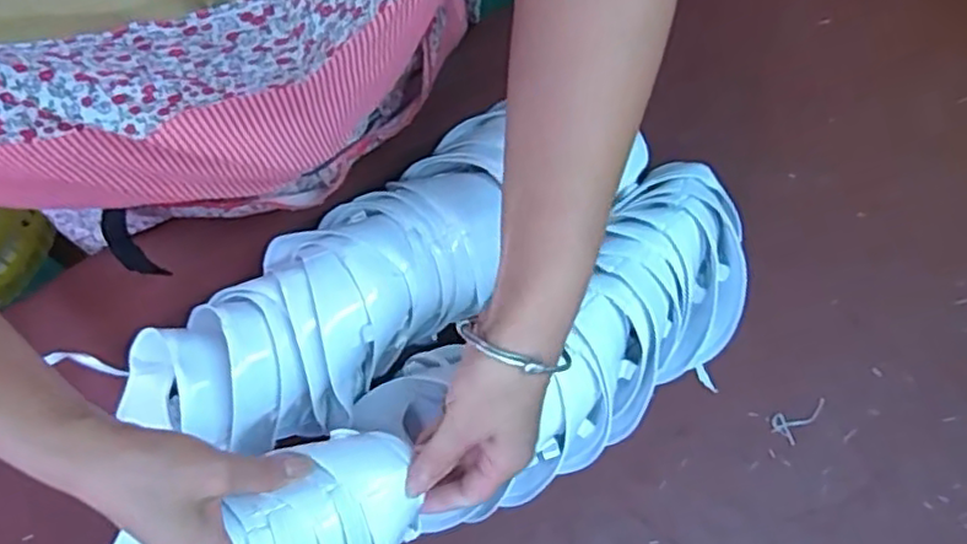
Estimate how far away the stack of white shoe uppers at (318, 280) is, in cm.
54.8
